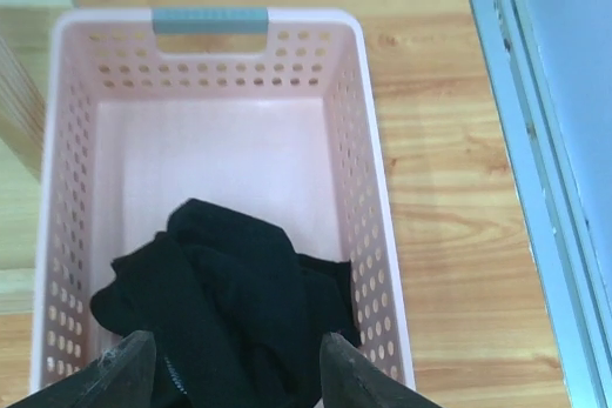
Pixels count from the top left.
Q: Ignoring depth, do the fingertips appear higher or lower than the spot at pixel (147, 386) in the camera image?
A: Higher.
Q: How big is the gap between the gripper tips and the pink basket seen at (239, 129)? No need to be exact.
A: 30 cm.
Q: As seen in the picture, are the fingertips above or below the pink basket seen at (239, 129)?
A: Below.
